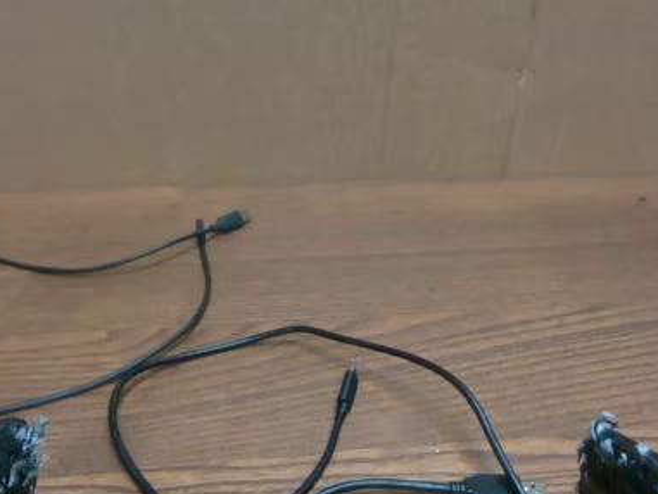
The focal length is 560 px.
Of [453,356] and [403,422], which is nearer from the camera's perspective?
[403,422]

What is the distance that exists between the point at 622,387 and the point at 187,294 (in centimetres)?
30.7

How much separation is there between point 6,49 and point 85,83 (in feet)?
0.246

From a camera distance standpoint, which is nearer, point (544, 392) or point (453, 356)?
point (544, 392)

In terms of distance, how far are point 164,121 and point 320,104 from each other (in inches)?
6.35

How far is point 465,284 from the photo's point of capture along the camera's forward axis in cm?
45.4

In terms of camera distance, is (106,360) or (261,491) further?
(106,360)

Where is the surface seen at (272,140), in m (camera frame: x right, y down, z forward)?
(-0.061, -0.113, 0.599)

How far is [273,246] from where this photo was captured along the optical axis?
0.497m

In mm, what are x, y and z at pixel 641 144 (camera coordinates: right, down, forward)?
(367, -121, 666)

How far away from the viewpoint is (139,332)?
0.385 metres

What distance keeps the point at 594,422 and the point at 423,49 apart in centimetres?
39.9

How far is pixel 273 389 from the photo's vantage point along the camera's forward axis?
343 mm

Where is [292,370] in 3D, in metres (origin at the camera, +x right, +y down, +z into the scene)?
(-0.024, 0.079, 0.357)

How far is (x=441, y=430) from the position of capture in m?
0.319

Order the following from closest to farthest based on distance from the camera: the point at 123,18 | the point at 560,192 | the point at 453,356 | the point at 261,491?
1. the point at 261,491
2. the point at 453,356
3. the point at 123,18
4. the point at 560,192

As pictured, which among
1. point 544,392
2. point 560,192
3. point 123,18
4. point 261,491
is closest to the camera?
point 261,491

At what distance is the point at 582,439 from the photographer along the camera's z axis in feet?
1.040

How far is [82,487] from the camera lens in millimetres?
276

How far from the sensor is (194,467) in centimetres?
29.0

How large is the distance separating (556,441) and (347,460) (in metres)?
0.119

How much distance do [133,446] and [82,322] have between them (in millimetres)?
128

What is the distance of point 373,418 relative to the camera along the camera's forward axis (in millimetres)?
325
